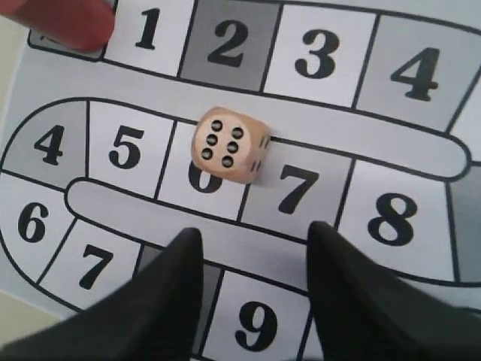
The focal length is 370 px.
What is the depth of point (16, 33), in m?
0.223
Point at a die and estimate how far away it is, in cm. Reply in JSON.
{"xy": [231, 141], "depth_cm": 15.8}
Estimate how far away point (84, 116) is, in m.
0.210
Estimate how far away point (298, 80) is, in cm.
18.2
